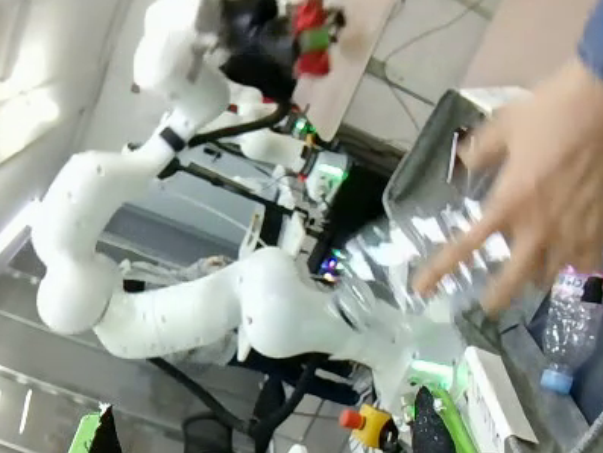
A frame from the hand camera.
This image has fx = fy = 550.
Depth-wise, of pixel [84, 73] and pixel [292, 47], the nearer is pixel [292, 47].
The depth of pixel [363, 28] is 202 cm.
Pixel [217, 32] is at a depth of 77 cm.
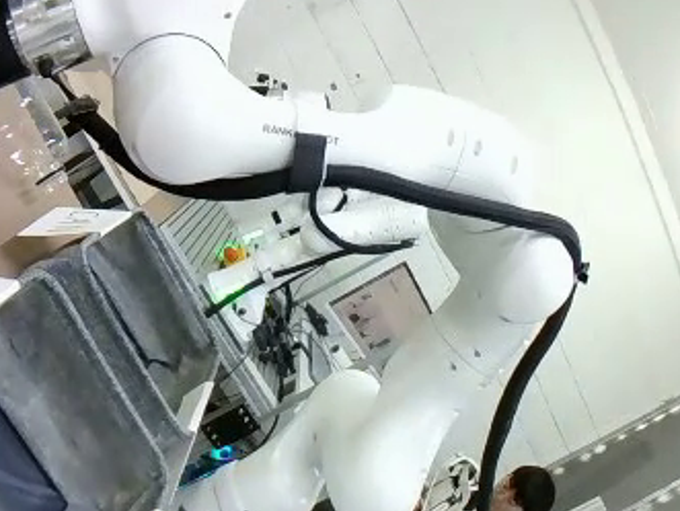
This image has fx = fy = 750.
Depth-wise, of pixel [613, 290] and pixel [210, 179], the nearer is pixel [210, 179].
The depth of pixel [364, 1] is 341 cm.
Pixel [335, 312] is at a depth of 307 cm.
